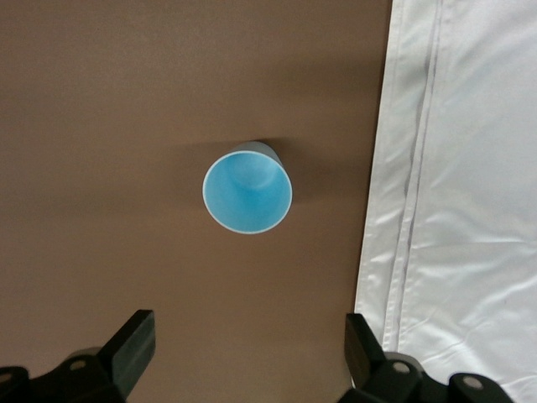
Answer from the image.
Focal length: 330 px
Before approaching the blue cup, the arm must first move 0.7 in left and 2.6 in up.
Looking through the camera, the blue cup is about 14.2 in away.
